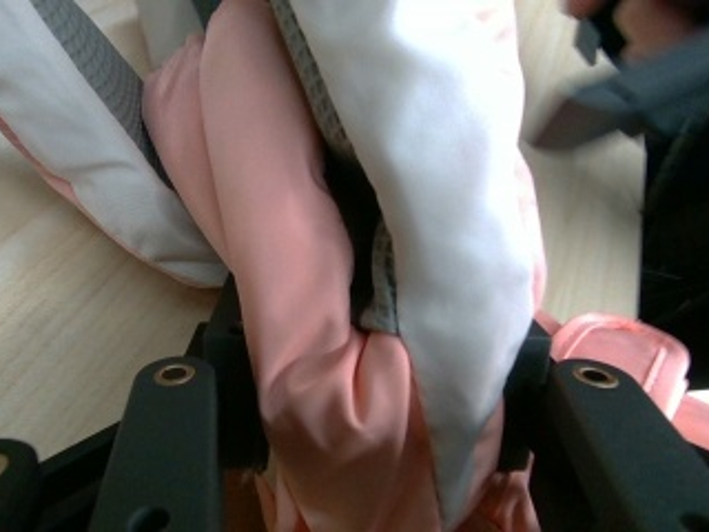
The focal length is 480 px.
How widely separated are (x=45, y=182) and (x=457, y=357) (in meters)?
0.095

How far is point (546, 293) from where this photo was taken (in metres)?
0.220

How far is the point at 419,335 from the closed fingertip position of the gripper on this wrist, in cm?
4.5

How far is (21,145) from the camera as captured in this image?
0.076m

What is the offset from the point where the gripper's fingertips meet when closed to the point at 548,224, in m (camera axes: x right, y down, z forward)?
(0.094, -0.027, 0.128)

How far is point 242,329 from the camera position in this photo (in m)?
0.077

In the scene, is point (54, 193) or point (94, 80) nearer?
point (94, 80)

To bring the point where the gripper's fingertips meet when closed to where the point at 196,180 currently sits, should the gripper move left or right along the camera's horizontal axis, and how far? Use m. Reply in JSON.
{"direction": "left", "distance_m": 0.027}

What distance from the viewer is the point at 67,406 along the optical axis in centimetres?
9.2

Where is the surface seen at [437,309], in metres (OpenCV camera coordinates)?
(0.011, 0.006, 0.069)

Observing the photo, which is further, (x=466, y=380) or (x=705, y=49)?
(x=705, y=49)

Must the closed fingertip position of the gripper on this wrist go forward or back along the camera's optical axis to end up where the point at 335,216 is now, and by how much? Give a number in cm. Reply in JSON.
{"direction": "back", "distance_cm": 4.2}

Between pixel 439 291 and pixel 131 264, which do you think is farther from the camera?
pixel 131 264

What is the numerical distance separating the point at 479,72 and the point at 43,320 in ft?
0.307

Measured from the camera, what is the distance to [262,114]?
0.229 feet

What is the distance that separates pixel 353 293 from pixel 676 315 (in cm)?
40.8

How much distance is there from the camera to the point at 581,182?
280mm

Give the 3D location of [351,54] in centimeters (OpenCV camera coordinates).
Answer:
(-0.1, -2.7, 6.1)

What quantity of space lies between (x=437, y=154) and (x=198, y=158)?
42 millimetres

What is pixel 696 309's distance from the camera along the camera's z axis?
0.384 meters

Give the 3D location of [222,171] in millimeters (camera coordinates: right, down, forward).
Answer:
(-20, -14, 72)

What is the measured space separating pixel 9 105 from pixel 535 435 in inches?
3.88

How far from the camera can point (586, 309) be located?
0.238m

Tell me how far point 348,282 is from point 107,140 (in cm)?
4.8

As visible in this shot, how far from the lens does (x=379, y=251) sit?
0.071 metres
